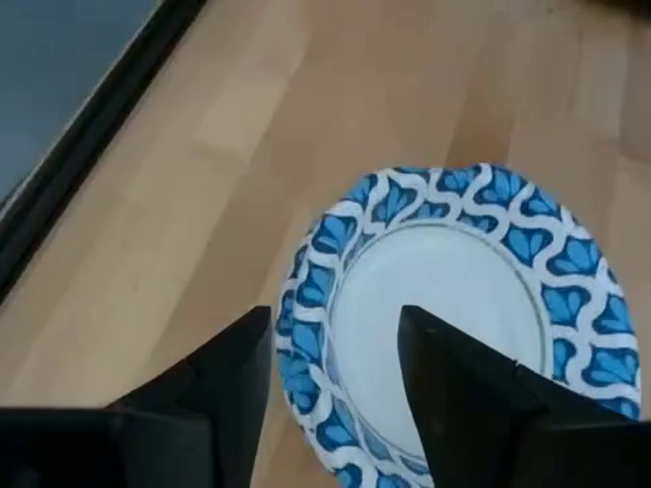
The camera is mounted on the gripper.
What's the depth to the surface at (96, 286)? Tell me briefly. Answer: 11 inches from the camera.
Please report the distance between the lens and the surface at (265, 258). Tell me briefly. Answer: Looks like 12 inches.
What is the depth value of the surface at (179, 109)? Tell me briefly. Answer: 13 inches or so.
Which is the more faraway one, the surface at (612, 382) or the surface at (624, 164)? Tell me briefly. Answer: The surface at (624, 164) is deeper.
Which sits in front relative to the camera, the surface at (617, 225) or the surface at (313, 430)? Tell me briefly. Answer: I'd say the surface at (313, 430).
For the log: distance between the surface at (313, 430) and the surface at (96, 286)? Tell me briefly. Answer: ~7 inches
Tell me the distance between the surface at (265, 258) and the surface at (624, 164). Tell me briefly. Answer: Roughly 12 inches in a straight line.
